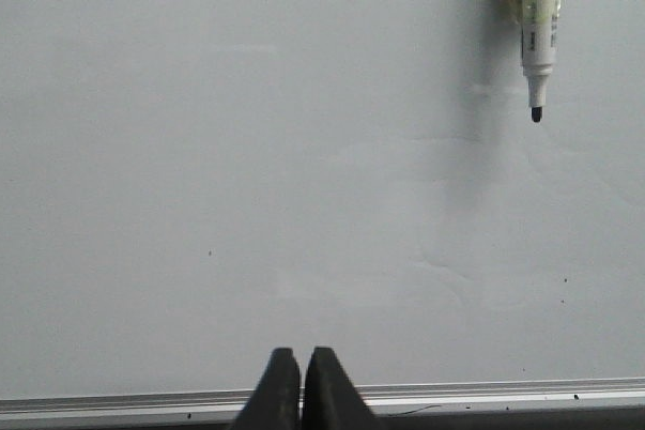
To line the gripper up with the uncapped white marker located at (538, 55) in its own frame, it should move 11 centimeters right and 6 centimeters up.
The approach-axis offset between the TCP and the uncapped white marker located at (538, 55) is 16 centimeters.
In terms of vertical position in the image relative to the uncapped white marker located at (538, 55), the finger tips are further down.
